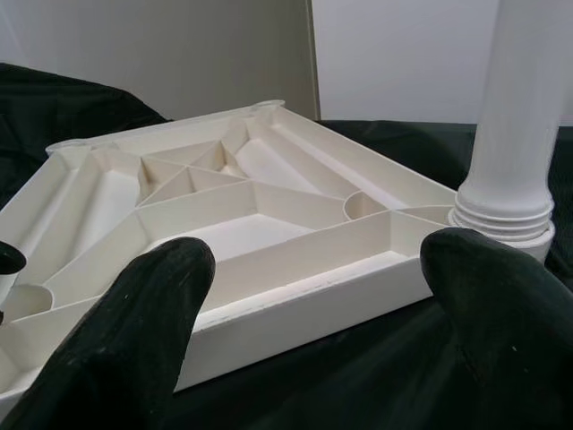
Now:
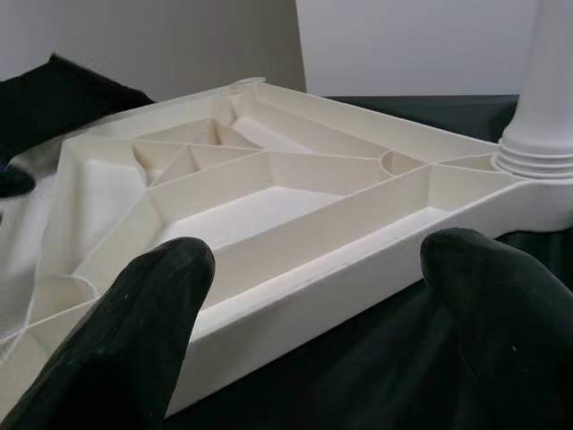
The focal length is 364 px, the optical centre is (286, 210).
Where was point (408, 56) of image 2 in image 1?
[401, 85]
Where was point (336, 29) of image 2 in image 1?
[333, 57]
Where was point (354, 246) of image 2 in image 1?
[330, 275]
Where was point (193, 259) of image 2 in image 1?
on the gripper
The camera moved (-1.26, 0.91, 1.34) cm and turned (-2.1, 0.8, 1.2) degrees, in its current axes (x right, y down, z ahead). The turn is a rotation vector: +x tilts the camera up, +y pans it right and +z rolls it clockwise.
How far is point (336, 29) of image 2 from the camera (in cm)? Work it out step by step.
In image 1: (333, 57)
Lens distortion: small
Corrected for the turn = (333, 57) rotated by (2.1, -0.8, -1.2) degrees = (325, 40)
Disparity in x = 325 - 336 = -11 px
Pixels from centre = 325 - 286 = 39 px
Depth = (focal length × move right - pixels from centre × move ahead) / disparity = (364 × (-1.26) - 39 × 1.34) / (-11) = (-458.64 - 52.26) / (-11) = -510.9 / (-11) = 46.4 cm
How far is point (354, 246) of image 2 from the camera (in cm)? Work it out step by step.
In image 1: (330, 275)
Lens distortion: small
Corrected for the turn = (330, 275) rotated by (2.1, -0.8, -1.2) degrees = (326, 260)
Disparity in x = 326 - 354 = -28 px
Pixels from centre = 326 - 286 = 40 px
Depth = (focal length × move right - pixels from centre × move ahead) / disparity = (364 × (-1.26) - 40 × 1.34) / (-28) = (-458.64 - 53.6) / (-28) = -512.24 / (-28) = 18.3 cm
